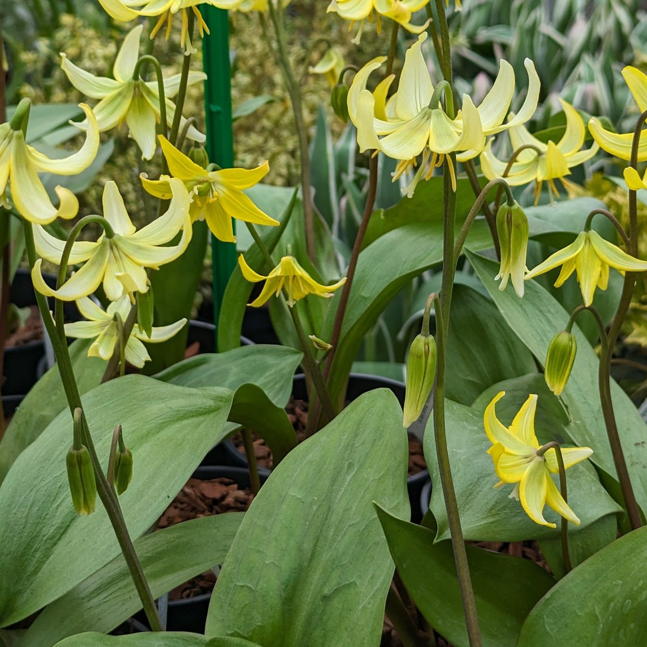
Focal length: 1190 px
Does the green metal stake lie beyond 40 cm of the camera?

yes

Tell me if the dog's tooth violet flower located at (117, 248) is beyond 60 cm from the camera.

no

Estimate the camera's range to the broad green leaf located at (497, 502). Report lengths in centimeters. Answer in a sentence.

Looking through the camera, the broad green leaf located at (497, 502) is about 43.7 cm away.

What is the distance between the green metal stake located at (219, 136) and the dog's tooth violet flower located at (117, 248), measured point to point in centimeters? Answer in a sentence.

The real-world distance between the green metal stake located at (219, 136) and the dog's tooth violet flower located at (117, 248) is approximately 23.9 cm.

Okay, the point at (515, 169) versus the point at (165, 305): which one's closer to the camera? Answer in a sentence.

Looking at the point at (515, 169) and the point at (165, 305), the camera sits closer to the point at (515, 169).

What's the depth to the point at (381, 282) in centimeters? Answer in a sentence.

From the lens, the point at (381, 282) is about 54.9 cm away.

